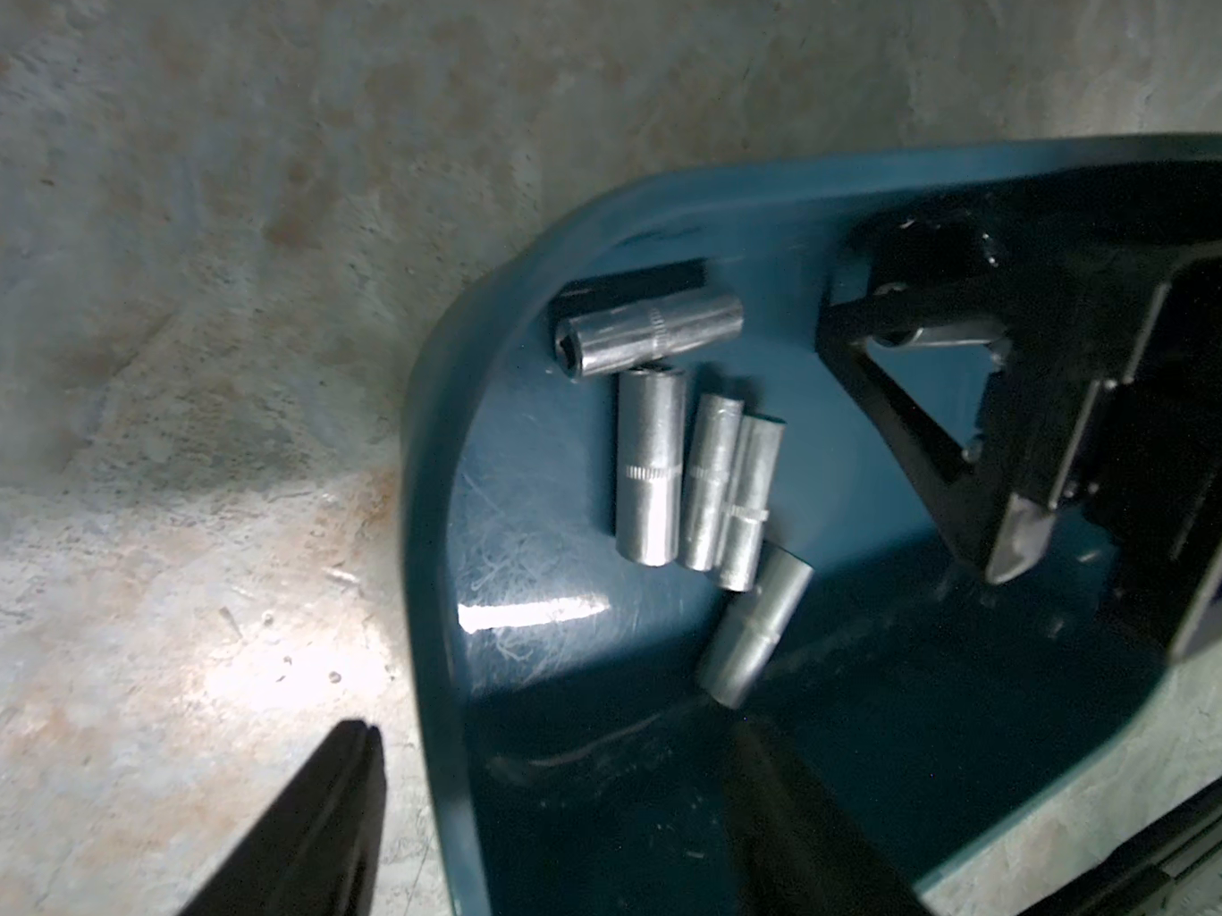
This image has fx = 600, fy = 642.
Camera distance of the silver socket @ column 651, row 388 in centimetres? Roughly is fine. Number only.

15

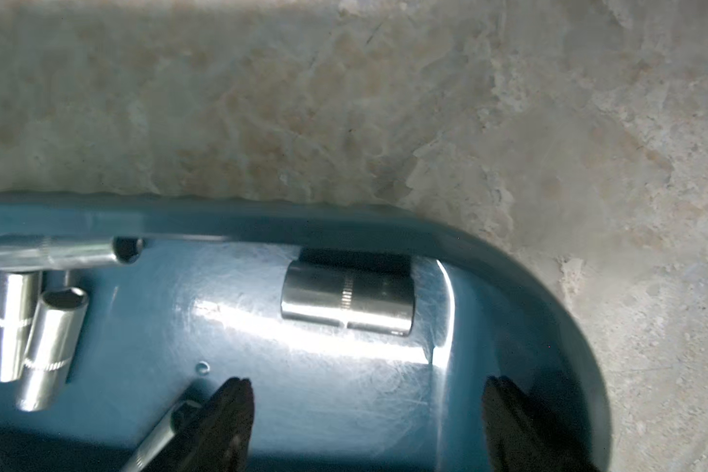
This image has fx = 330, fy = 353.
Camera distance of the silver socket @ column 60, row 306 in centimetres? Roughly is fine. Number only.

13

